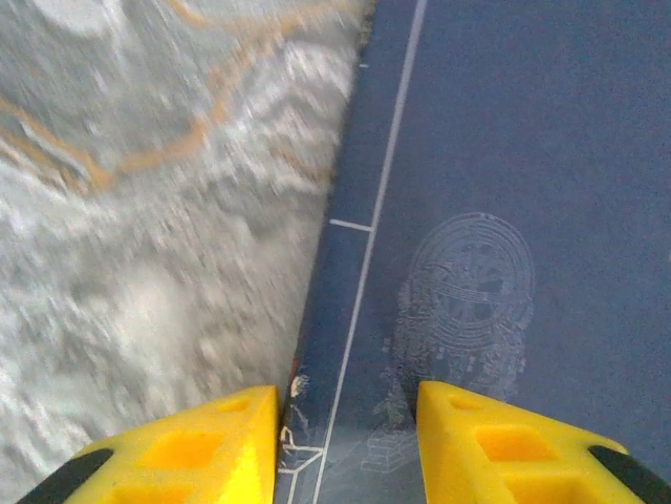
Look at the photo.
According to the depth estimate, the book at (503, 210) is 95 mm from the camera.
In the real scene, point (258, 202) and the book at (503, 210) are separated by 56 mm, point to point.
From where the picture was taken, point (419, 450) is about 92 mm away.
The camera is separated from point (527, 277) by 97 mm.
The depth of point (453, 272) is 94 mm.
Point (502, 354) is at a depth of 97 mm.
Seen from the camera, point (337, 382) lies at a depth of 93 mm.
